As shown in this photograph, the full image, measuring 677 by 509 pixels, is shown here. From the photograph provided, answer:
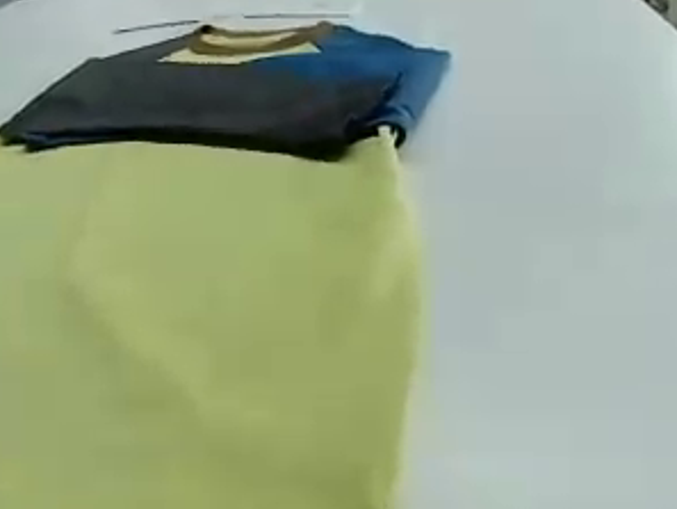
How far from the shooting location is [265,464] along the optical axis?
13.7 centimetres

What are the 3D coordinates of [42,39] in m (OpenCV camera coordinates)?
(-0.427, -0.343, 0.573)

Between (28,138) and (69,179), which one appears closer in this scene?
(69,179)

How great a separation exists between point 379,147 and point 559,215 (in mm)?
97

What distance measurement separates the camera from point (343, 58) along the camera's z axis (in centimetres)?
34.6

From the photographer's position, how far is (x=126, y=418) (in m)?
0.148

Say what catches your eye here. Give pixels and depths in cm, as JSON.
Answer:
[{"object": "yellow-and-dark short-sleeved shirt", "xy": [174, 300], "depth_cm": 18.7}]

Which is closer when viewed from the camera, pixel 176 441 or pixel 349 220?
pixel 176 441

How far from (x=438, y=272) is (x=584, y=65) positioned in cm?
30.8

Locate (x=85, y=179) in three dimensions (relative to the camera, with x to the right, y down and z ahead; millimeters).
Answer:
(-151, -50, 260)

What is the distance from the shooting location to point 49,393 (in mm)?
155

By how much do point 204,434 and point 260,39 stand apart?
0.359m

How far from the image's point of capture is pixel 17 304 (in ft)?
0.620

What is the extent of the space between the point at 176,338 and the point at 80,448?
56mm

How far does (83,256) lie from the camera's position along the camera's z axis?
210 millimetres

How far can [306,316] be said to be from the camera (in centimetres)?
17.9

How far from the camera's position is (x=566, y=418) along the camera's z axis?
14.5 cm

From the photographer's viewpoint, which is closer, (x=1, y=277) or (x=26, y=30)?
(x=1, y=277)
